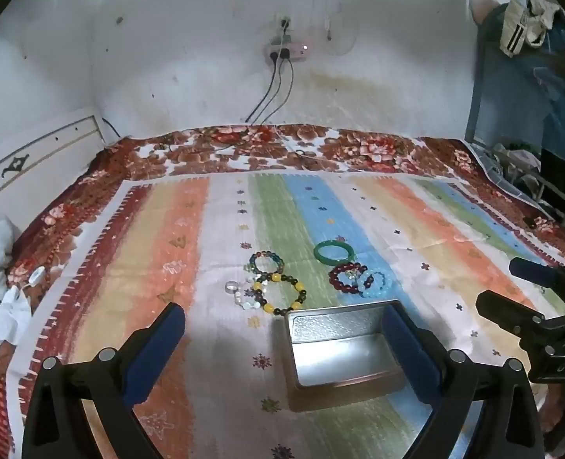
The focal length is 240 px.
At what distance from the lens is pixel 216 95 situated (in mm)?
988

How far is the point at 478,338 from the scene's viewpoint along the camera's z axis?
0.858 ft

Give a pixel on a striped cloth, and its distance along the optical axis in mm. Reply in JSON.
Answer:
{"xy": [185, 372], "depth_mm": 230}

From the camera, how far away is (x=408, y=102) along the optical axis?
106.2 centimetres

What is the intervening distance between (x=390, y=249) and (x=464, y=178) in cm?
88.8

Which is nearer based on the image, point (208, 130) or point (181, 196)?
point (181, 196)

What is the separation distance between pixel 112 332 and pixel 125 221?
0.34 metres

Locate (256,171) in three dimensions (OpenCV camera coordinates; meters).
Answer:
(-0.086, -0.192, 0.775)

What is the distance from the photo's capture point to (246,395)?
0.710 ft

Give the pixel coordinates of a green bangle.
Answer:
(335, 251)

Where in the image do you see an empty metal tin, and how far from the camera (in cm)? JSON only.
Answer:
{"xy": [344, 348], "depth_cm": 27.5}

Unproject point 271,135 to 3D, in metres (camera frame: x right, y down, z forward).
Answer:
(-0.051, -0.424, 1.033)

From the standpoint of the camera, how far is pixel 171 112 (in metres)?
1.00

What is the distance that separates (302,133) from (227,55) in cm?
53.3

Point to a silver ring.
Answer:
[232, 287]

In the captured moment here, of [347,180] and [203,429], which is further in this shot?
[347,180]

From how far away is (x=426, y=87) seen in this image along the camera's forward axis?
3.319ft

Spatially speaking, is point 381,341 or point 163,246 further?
point 163,246

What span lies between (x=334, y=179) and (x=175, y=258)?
0.55 m

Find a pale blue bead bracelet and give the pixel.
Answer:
(373, 283)

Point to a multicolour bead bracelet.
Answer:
(265, 263)

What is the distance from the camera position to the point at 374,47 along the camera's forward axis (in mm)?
896

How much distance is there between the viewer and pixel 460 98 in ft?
3.41
